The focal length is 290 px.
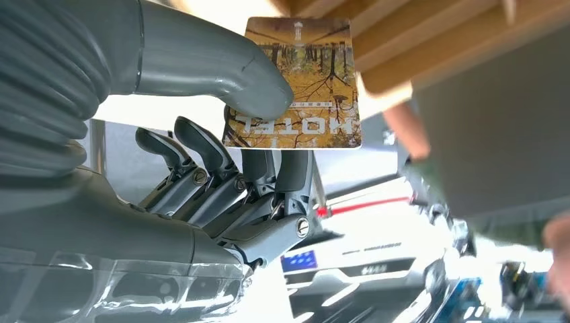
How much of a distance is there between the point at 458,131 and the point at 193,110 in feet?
1.180

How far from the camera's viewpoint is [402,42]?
0.183 metres

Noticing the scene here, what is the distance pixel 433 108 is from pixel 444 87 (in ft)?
0.066

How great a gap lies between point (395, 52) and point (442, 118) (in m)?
0.085

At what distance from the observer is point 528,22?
0.164 meters

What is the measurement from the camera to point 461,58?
0.601ft

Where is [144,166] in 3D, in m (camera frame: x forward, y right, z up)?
(2.852, -1.389, -0.011)

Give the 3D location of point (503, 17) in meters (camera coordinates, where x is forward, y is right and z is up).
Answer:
(0.172, 0.131, 0.089)

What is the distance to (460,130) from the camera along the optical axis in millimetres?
239

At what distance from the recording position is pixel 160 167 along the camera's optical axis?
9.692ft

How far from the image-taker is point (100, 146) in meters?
1.304

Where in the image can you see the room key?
(294, 83)

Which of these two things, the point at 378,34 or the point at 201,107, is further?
the point at 201,107

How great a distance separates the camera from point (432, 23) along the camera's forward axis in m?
0.172

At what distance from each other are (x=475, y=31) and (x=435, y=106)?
0.083m

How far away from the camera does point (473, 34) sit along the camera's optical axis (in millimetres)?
180
